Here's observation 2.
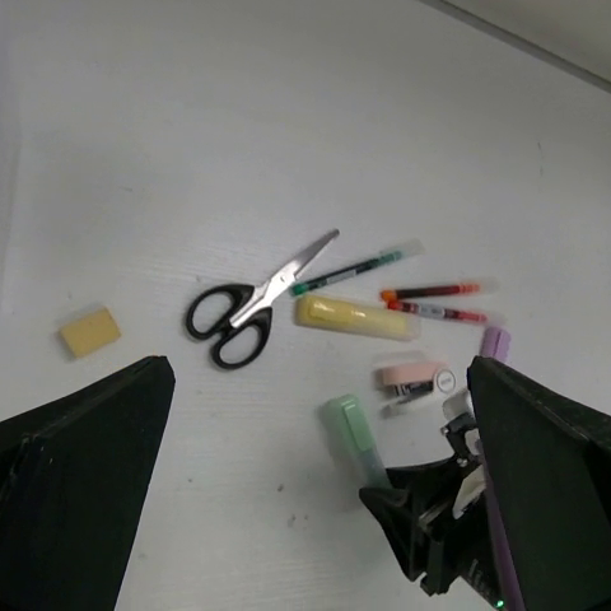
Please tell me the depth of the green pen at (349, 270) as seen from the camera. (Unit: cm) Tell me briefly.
I'd estimate 43.4 cm.
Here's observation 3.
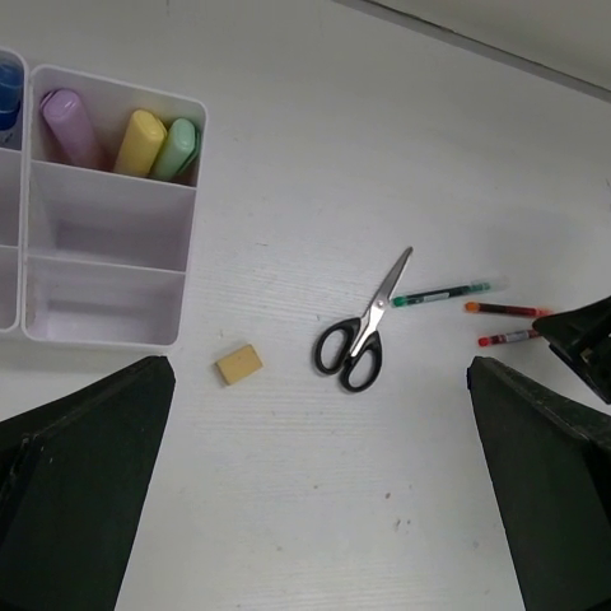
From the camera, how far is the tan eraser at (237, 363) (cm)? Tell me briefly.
Approximately 40.8 cm.
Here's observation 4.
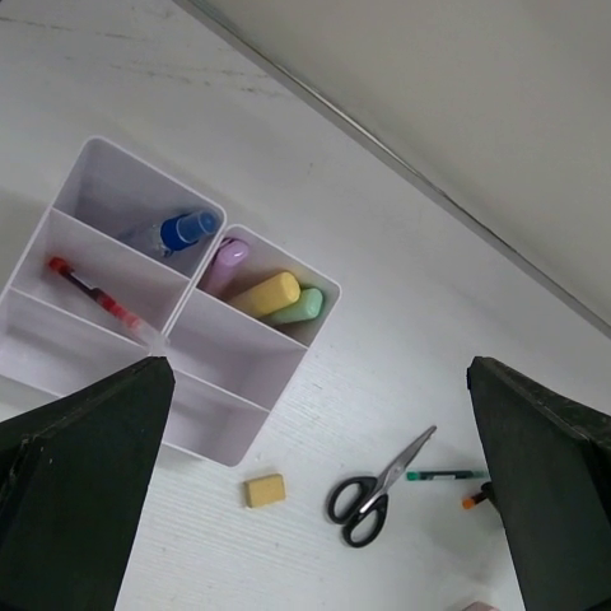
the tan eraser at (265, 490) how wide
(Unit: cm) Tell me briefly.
My estimate is 3.8 cm.
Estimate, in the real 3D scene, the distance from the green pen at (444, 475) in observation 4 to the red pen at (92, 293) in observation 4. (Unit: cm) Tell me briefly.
About 39.5 cm, straight-line.
